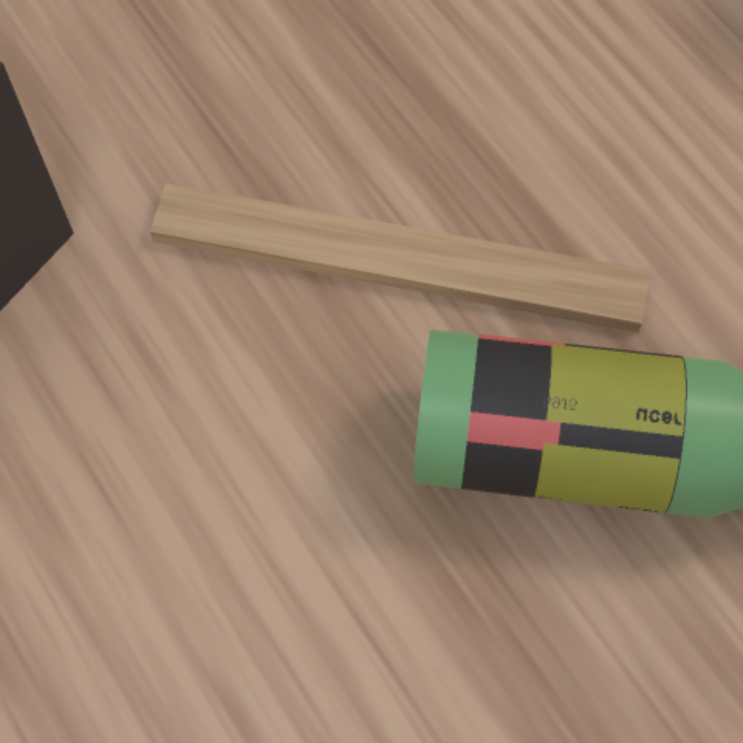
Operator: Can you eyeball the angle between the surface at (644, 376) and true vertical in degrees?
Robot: 71
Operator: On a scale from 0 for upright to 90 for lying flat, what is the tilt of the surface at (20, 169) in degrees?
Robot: 0
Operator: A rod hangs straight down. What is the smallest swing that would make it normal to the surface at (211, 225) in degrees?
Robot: 0
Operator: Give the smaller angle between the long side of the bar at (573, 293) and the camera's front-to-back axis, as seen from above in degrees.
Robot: 76
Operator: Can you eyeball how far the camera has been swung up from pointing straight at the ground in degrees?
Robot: 24
